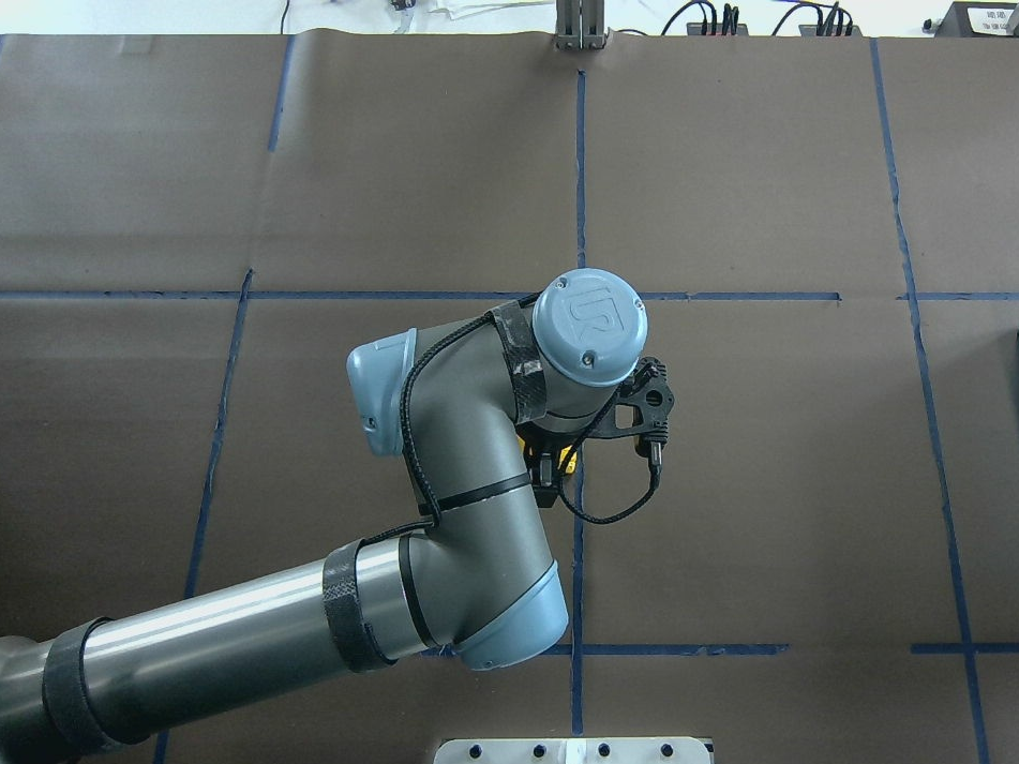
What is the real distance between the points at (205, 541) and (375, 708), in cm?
25.5
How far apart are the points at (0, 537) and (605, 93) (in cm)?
87.5
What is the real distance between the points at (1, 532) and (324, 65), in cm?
68.1
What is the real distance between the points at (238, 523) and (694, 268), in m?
0.589
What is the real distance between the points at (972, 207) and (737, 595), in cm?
57.3
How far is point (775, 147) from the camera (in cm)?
97.7
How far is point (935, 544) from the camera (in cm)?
79.5
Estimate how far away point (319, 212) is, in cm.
93.5
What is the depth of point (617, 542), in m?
0.795
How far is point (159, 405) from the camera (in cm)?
84.6
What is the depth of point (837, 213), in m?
0.942
